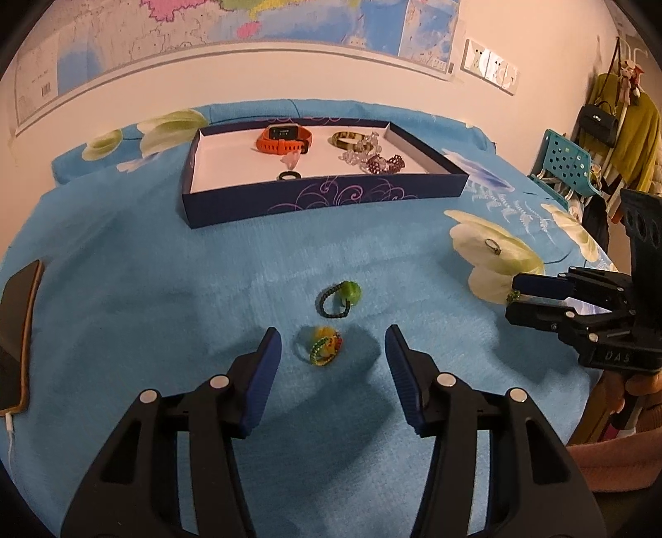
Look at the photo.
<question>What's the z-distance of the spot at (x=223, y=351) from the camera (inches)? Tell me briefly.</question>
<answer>In this image, the depth of the spot at (x=223, y=351) is roughly 4.7 in.</answer>
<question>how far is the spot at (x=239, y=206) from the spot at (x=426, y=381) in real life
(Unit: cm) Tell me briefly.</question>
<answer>The distance separating the spot at (x=426, y=381) and the spot at (x=239, y=206) is roughly 17.2 cm.</answer>
